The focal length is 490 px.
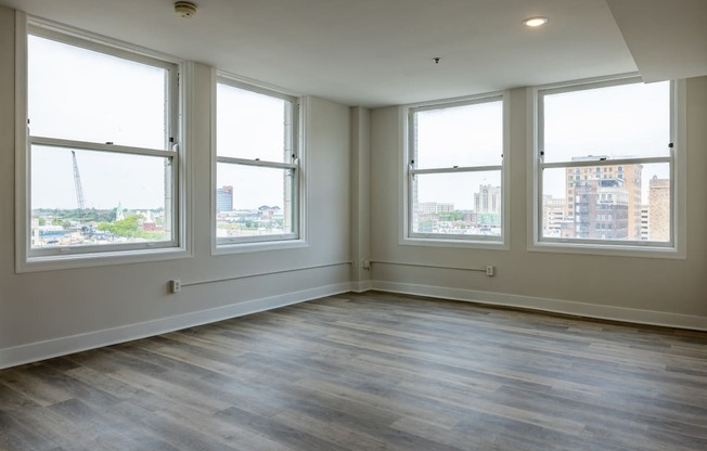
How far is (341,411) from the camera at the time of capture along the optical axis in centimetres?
275

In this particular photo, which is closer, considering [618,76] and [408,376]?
[408,376]

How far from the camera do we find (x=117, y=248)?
14.1 feet

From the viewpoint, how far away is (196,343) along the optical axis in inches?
163

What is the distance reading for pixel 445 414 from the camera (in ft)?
8.86

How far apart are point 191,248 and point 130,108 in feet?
4.51

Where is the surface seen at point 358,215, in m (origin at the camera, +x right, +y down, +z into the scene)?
(0.07, -0.14, 6.75)

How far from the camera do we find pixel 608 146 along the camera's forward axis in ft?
17.1

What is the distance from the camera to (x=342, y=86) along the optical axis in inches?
221

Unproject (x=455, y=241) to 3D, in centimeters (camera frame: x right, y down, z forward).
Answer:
(129, 20, 624)

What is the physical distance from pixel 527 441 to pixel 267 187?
4.12 metres

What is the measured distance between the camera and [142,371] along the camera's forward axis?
11.3 ft

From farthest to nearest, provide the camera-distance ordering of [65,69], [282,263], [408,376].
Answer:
[282,263]
[65,69]
[408,376]

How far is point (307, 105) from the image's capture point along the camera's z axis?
6.07m

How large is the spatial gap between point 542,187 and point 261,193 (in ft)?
10.5

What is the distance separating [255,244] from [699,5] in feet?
14.1

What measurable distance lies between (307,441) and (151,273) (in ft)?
8.65

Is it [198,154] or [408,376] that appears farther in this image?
[198,154]

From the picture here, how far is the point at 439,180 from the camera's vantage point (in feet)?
21.3

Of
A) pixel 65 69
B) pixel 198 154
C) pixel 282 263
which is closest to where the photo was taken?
pixel 65 69

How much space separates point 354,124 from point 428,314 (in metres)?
2.87

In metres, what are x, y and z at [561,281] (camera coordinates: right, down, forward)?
(2.27, 0.61, 5.41)

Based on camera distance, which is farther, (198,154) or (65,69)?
(198,154)
